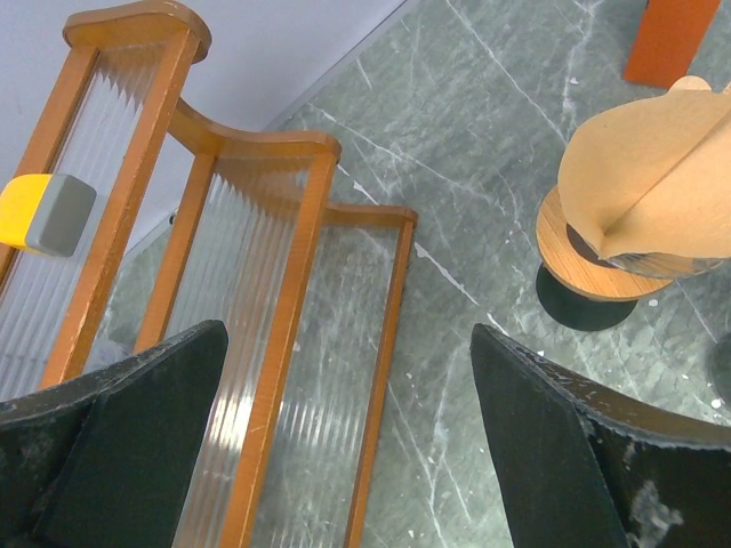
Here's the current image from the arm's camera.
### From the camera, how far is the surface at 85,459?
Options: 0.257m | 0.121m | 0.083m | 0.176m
0.083m

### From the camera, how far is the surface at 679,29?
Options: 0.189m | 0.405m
0.405m

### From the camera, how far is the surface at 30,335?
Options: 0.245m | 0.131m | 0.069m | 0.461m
0.245m

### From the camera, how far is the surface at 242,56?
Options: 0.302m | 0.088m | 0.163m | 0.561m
0.561m

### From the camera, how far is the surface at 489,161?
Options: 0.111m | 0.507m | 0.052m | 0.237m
0.507m

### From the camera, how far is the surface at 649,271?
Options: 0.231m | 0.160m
0.231m

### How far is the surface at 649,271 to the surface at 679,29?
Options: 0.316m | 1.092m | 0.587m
0.316m

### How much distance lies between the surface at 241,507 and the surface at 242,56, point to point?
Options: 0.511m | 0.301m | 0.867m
0.511m

